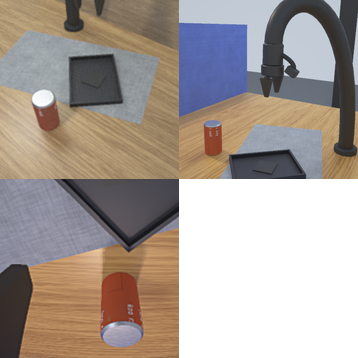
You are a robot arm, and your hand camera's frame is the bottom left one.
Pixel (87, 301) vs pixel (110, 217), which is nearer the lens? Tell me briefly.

Of pixel (87, 301) and pixel (110, 217), nearest the camera position is pixel (110, 217).

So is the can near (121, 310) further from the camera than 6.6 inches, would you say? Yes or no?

yes

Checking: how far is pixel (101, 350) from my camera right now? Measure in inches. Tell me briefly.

Seen from the camera, pixel (101, 350) lies at a depth of 23.2 inches.

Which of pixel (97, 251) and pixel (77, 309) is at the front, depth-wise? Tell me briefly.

From the camera's viewpoint, the closer of pixel (97, 251) and pixel (77, 309) is pixel (97, 251).

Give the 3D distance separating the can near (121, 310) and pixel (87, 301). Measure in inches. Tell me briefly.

distance from the can near (121, 310) to pixel (87, 301) is roughly 5.5 inches

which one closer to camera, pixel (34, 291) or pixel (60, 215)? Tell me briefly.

Comparing how far pixel (34, 291) and pixel (60, 215) are from the camera, the nearer is pixel (60, 215).

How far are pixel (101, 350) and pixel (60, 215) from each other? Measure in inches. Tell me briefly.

Measured point to point, pixel (101, 350) and pixel (60, 215) are 14.9 inches apart.

